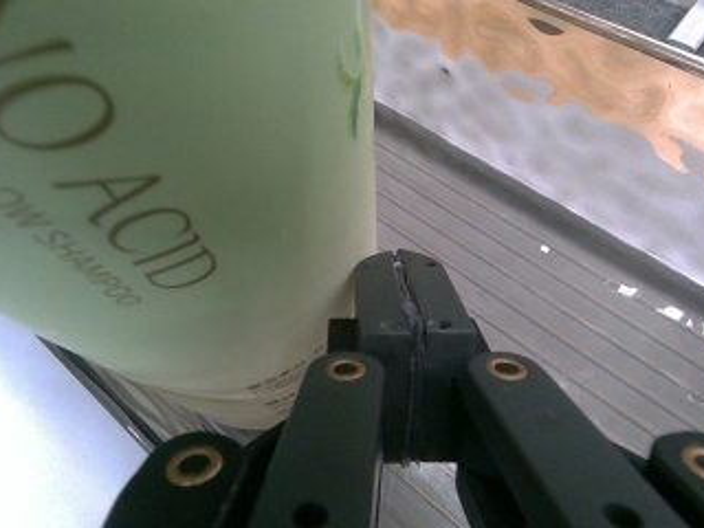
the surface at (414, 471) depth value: 15 cm
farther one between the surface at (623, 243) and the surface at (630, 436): The surface at (623, 243)
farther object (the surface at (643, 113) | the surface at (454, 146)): The surface at (454, 146)
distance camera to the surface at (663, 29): 112 cm
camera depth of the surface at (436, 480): 15 cm
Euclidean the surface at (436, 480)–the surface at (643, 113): 13 cm
